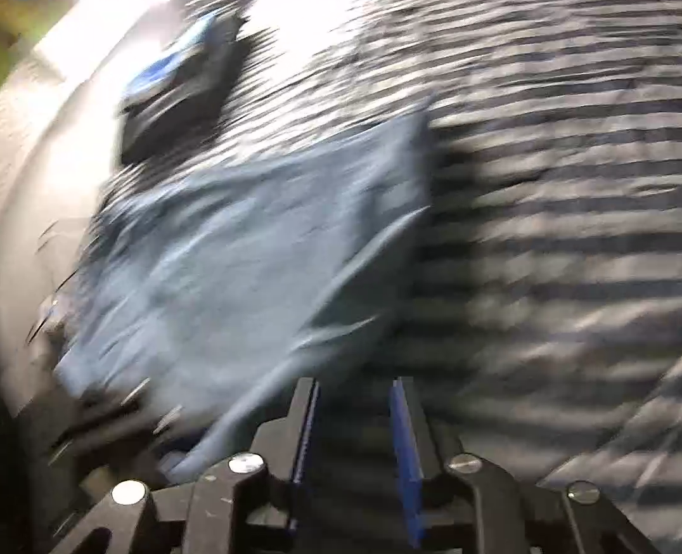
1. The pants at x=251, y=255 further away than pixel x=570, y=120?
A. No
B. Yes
B
